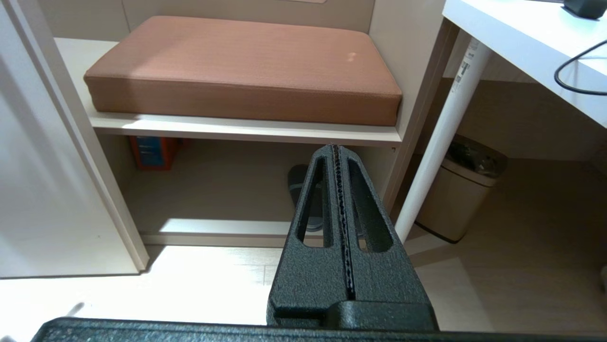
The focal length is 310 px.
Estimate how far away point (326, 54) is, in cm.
78.7
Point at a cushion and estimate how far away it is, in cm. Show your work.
Position in the image: (199, 67)
Edges: (97, 61), (391, 76)
Apparent size = √((391 − 97)² + (76 − 61)²) = 294 px
Real size ≈ 64.9 cm
Depth = focal length × real size / apparent size = 310 × 64.9 / 294 = 68.4 cm
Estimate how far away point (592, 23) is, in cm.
38.7
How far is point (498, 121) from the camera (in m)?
1.28
